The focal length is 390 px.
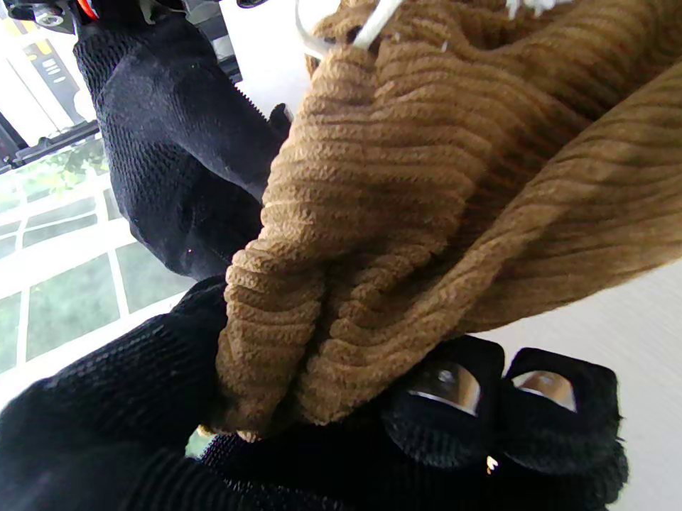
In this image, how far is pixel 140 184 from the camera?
0.464 feet

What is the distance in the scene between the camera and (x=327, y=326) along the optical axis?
2.87 inches

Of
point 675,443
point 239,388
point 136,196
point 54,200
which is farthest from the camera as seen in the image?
point 54,200

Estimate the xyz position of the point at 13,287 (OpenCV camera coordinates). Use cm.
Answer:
(-58.4, 5.7, 64.4)

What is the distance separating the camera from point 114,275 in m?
0.648

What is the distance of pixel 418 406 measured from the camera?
0.213 feet

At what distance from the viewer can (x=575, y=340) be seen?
328mm

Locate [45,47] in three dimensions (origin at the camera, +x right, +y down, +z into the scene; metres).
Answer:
(-1.684, -1.187, 2.120)

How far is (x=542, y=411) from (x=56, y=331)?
0.699 m

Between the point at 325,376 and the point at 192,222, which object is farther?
the point at 192,222

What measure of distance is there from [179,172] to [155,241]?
0.030m

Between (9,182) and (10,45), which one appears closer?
(9,182)

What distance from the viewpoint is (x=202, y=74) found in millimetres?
123

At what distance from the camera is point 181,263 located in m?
0.150

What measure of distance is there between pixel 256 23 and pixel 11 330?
2.065ft

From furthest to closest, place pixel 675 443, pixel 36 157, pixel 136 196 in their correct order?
1. pixel 36 157
2. pixel 675 443
3. pixel 136 196

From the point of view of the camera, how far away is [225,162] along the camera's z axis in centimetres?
12.1

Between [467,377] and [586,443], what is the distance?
2.0 cm

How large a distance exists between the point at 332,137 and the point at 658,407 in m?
0.338

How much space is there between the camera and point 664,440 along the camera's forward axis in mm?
293

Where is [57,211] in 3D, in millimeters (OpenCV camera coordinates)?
(-618, -97, 801)

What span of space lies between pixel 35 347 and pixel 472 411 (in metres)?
0.694

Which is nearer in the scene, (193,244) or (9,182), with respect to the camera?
(193,244)
